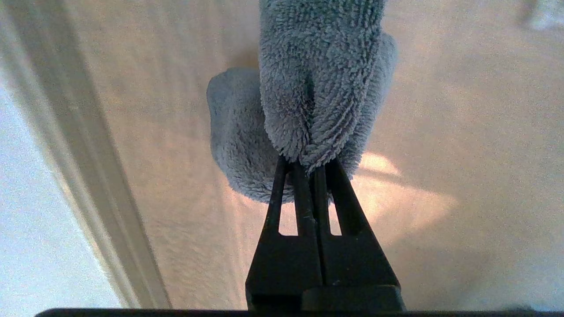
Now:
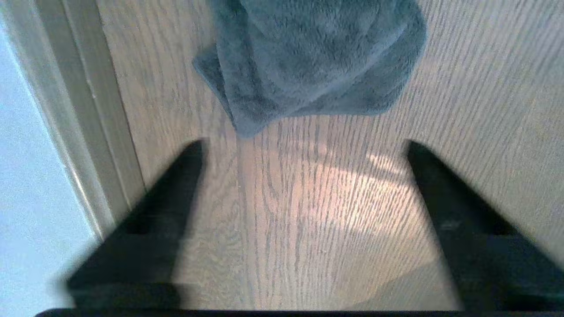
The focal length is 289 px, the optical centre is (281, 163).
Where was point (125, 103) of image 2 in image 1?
[98, 110]
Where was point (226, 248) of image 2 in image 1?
[203, 236]
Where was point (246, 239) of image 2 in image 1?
[221, 227]
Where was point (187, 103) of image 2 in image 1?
[154, 108]
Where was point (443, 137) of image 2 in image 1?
[379, 126]
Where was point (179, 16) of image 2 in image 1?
[138, 32]
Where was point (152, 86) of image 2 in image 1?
[121, 94]
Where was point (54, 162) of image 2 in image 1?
[36, 166]
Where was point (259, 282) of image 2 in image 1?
[237, 266]
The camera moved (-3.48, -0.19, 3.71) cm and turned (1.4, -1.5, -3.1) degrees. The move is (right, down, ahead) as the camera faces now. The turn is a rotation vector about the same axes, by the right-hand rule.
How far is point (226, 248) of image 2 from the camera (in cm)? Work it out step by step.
Same point in image 1: (203, 236)
Lens distortion: small
With the camera's turn undone = (203, 236) rotated by (-1.4, 1.5, 3.1) degrees = (207, 239)
Parallax in x = 207 − 226 = -19 px
Pixels from centre = 207 − 281 = -74 px
Depth = (focal length × move right − pixels from centre × move ahead) / parallax = (289 × (-3.48) − (-74) × 3.71) / (-19) = (-1005.72 − (-274.54)) / (-19) = -731.18 / (-19) = 38.5 cm
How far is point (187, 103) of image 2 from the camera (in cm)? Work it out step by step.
Same point in image 1: (154, 108)
Lens distortion: small
With the camera's turn undone = (154, 108) rotated by (-1.4, 1.5, 3.1) degrees = (166, 109)
Parallax in x = 166 − 187 = -21 px
Pixels from centre = 166 − 281 = -115 px
Depth = (focal length × move right − pixels from centre × move ahead) / parallax = (289 × (-3.48) − (-115) × 3.71) / (-21) = (-1005.72 − (-426.65)) / (-21) = -579.07 / (-21) = 27.6 cm
